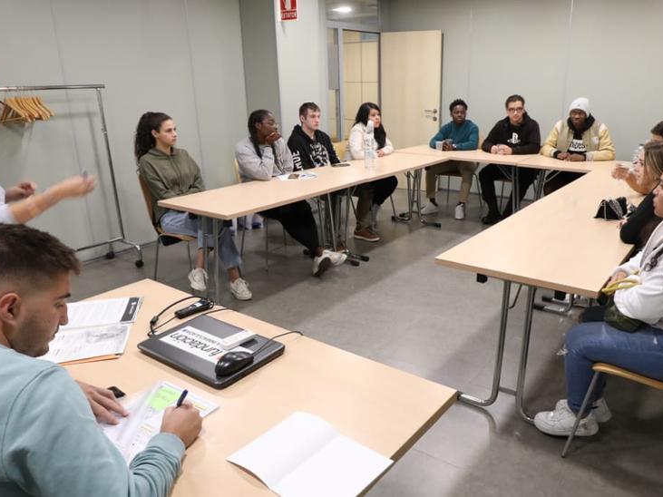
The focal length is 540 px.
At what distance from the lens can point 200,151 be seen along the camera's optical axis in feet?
17.5

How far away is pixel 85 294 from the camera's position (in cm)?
400

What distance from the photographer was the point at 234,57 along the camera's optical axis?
18.1ft

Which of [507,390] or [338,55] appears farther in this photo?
[338,55]

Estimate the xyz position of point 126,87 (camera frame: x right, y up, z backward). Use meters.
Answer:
(-1.72, 1.36, -4.69)

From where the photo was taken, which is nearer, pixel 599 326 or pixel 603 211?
pixel 599 326

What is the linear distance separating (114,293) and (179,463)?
3.53 ft

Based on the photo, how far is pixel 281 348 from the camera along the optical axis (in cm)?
151

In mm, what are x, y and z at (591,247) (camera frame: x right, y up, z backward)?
(1210, 7, -2417)

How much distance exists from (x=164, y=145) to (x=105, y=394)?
288cm

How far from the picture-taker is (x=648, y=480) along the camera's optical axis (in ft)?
6.42

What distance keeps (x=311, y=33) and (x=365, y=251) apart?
248cm

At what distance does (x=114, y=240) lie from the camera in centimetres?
473

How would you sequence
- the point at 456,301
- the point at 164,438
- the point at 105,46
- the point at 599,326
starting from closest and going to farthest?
the point at 164,438 → the point at 599,326 → the point at 456,301 → the point at 105,46

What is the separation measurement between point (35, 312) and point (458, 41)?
6.40 metres

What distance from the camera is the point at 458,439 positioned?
2246 mm

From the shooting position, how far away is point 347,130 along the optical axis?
7220 millimetres

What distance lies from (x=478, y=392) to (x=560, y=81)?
4.51 meters

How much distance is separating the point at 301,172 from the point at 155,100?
5.19 feet

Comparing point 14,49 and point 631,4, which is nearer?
point 14,49

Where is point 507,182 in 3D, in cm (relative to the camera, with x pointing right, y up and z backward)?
(209, 78, -622)

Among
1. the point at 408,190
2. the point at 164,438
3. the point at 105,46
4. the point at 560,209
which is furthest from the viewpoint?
the point at 408,190

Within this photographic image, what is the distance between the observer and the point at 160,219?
390 centimetres
